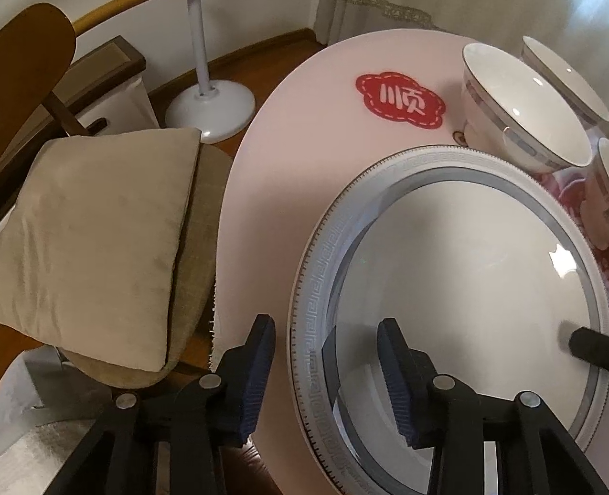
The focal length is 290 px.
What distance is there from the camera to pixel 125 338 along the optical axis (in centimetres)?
37.4

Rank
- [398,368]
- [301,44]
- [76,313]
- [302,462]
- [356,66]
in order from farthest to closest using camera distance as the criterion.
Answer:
[301,44]
[76,313]
[356,66]
[302,462]
[398,368]

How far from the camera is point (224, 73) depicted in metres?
1.308

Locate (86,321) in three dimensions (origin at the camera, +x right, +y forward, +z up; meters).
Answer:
(-0.335, 0.362, -0.112)

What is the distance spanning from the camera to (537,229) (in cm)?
15.3

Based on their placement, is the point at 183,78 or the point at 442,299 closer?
the point at 442,299

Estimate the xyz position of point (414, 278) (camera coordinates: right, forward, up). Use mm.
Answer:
(55, 145, -16)

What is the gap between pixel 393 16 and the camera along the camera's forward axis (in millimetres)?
992

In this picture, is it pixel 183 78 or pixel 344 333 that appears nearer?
pixel 344 333

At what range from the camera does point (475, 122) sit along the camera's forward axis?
168 mm

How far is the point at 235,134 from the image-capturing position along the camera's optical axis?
1124mm

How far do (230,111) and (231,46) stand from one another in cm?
50.7

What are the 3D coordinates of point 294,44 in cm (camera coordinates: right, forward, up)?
(-7.6, 145.5, 116.3)

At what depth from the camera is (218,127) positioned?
1086mm

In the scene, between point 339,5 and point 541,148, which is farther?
point 339,5

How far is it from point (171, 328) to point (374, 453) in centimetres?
37.9

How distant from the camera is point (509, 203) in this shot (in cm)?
15.5

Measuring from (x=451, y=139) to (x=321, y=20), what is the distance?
63.33 inches

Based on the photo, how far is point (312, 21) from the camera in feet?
4.697

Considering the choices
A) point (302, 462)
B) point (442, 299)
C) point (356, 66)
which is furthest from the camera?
point (356, 66)

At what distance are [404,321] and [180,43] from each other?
56.65 inches

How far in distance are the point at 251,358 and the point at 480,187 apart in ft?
0.505

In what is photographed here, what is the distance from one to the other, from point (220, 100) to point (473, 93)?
3.905 ft
